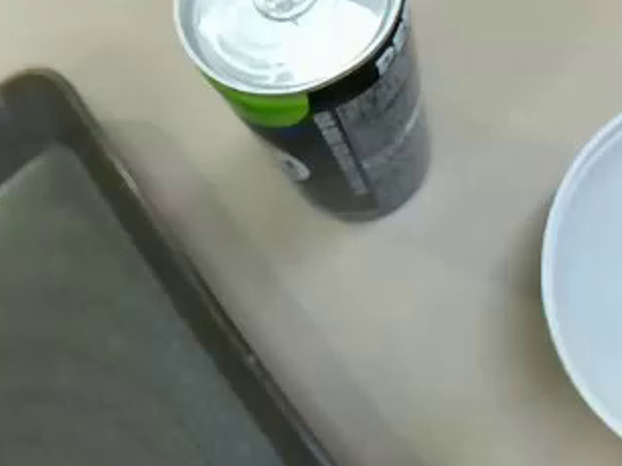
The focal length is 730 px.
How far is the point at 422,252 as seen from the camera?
0.812 feet

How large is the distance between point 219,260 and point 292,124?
8.6cm

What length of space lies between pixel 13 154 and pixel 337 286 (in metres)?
0.131

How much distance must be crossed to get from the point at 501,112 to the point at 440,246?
55 mm

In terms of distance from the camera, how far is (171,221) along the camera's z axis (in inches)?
10.03

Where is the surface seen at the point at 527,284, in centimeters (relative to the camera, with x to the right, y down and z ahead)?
(7.4, 1.8, 24.2)

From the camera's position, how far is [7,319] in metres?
0.246

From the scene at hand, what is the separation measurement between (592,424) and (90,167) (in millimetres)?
197

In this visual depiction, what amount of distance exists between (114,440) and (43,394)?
3.0 centimetres

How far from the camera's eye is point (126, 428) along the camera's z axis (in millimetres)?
233

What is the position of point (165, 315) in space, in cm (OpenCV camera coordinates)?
(-4.9, 2.8, 24.4)

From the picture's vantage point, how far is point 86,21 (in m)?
0.278

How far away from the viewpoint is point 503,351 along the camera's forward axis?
0.238m

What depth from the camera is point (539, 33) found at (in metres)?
0.265

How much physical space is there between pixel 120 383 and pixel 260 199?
79 millimetres

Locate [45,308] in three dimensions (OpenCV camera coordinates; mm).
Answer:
(-93, 26, 245)

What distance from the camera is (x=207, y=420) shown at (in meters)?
0.234

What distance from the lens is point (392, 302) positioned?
9.60 inches
